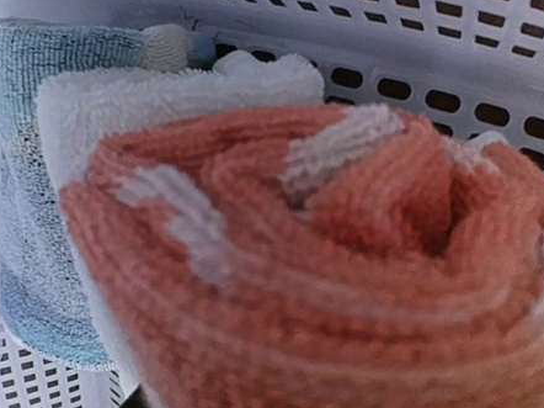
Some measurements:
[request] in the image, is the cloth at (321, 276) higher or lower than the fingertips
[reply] higher
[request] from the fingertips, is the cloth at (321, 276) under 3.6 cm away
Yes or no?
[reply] no
